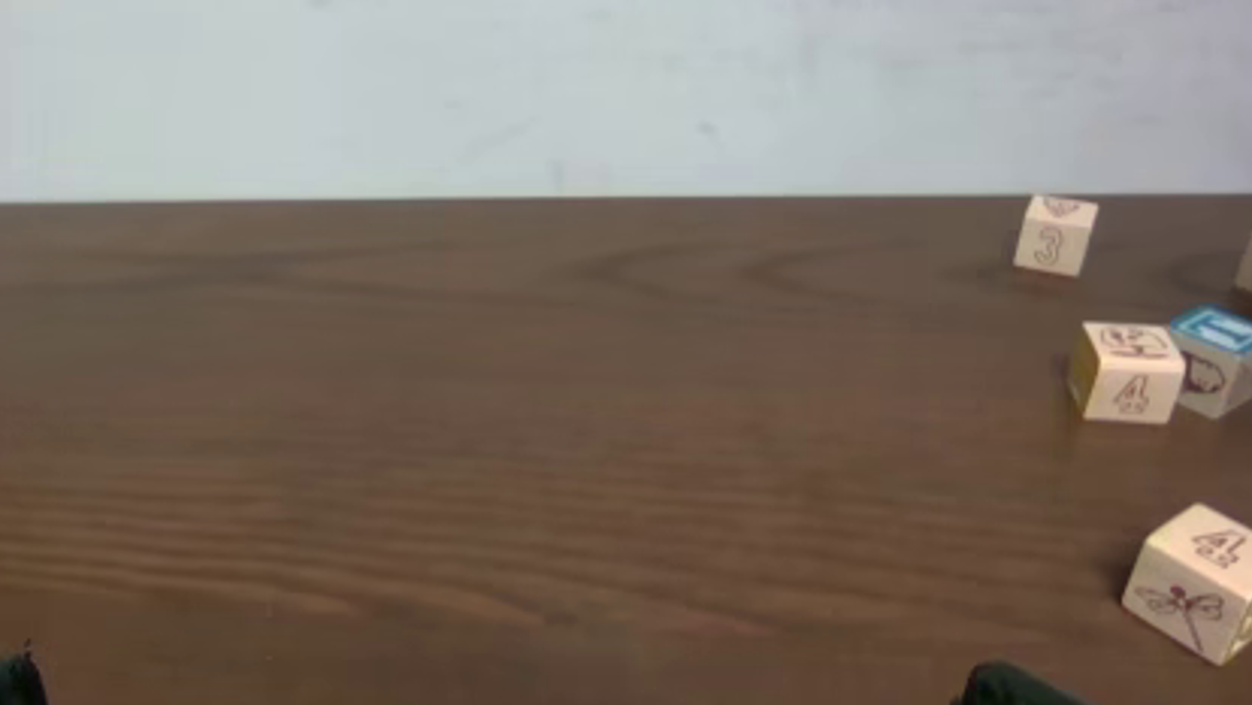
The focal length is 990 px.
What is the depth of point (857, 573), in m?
0.331
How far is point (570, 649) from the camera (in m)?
0.312
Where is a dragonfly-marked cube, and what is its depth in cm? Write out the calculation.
Pixel: (1214, 573)
Edge pixels: (1177, 639), (1240, 525)
Apparent span = sqrt((1240 - 1177)**2 + (639 - 525)**2) = 130 px
Physical span ~ 3.9 cm
Depth = focal length * physical span / apparent span = 990 * 3.9 / 130 = 29.7 cm
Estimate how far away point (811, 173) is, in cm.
58.5
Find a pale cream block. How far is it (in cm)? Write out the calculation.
Pixel: (1053, 240)
Edge pixels: (1048, 270), (1063, 199)
Apparent span = sqrt((1063 - 1048)**2 + (270 - 199)**2) = 73 px
Physical span ~ 3.5 cm
Depth = focal length * physical span / apparent span = 990 * 3.5 / 73 = 47.5 cm
